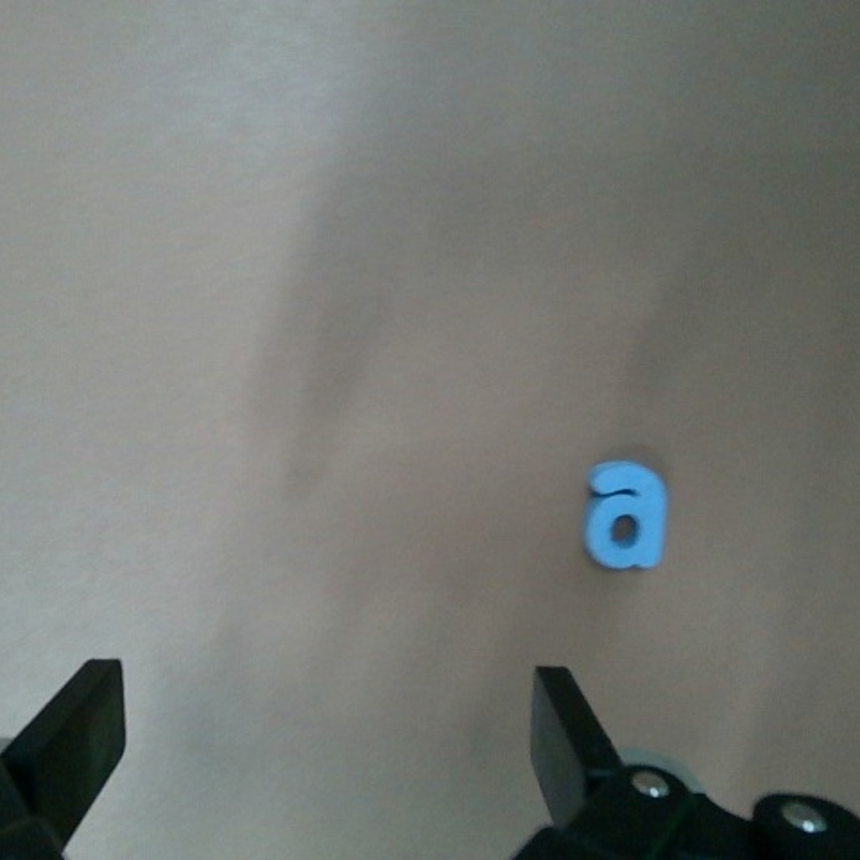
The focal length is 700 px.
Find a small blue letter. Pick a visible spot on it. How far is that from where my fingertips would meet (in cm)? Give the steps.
Where the fingertips would meet: at (329, 700), depth ≈ 16.4 cm
Small blue letter: at (627, 491), depth ≈ 21.3 cm
Ahead = object depth - fingertip depth = 21.3 - 16.4 = 4.9 cm
Right of the fingertips ≈ 8.9 cm
Down from the fingertips ≈ -4.6 cm
Distance = √(ahead² + right² + down²) = √(4.9² + 8.9² + (-4.6)²) = 11.2 cm
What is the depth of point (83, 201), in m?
0.20
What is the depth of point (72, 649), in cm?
22.6
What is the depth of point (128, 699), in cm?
22.9
